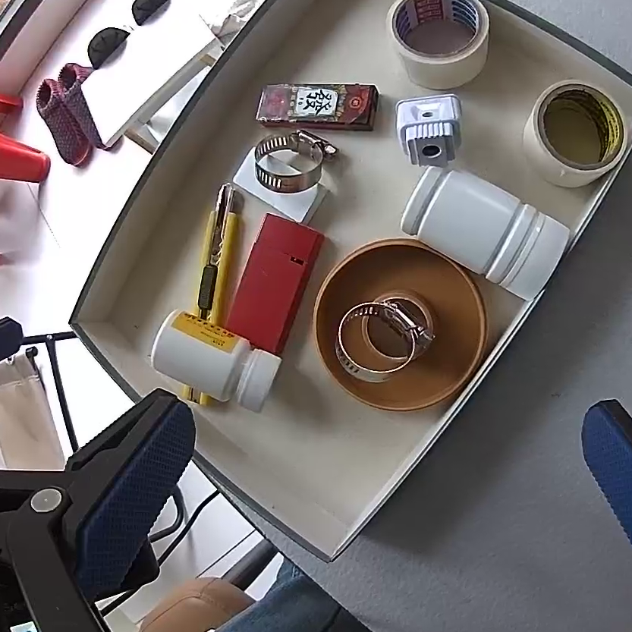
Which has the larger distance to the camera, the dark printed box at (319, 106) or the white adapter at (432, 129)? The dark printed box, by depth.
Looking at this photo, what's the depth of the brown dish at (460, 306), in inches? Estimated at 8.6 in.
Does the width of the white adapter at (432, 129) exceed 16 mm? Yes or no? Yes.
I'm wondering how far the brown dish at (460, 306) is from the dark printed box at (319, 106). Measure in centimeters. I'd say 12.6 cm.
